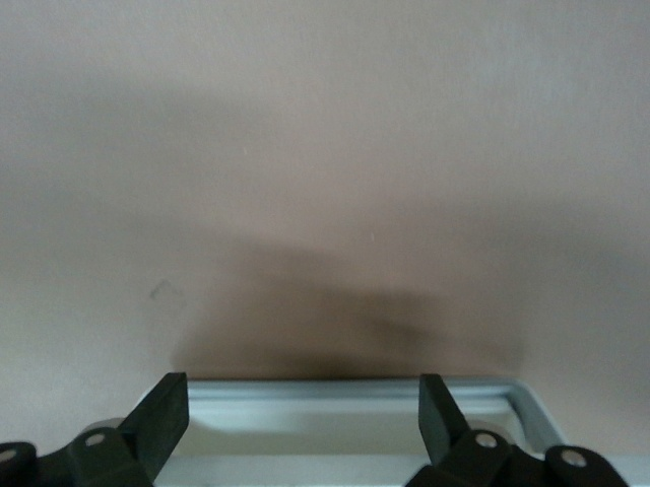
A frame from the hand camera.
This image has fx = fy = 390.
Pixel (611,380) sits 289 millimetres from the camera.
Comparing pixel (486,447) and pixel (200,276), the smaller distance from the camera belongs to pixel (486,447).
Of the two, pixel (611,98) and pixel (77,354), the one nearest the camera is pixel (611,98).
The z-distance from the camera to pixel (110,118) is 241 millimetres.
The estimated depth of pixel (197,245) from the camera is 268 millimetres.
